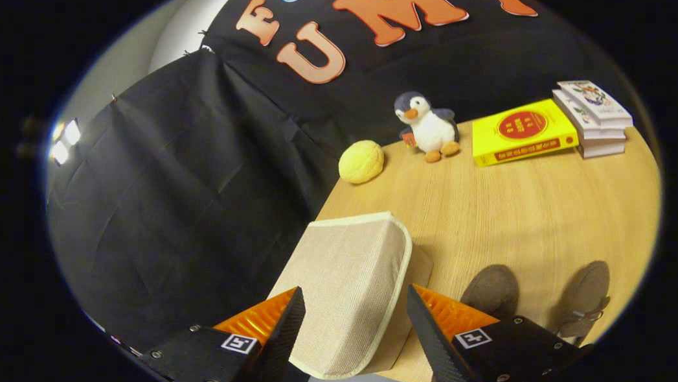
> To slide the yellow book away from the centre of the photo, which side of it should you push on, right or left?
Left
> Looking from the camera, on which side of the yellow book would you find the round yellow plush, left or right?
Left
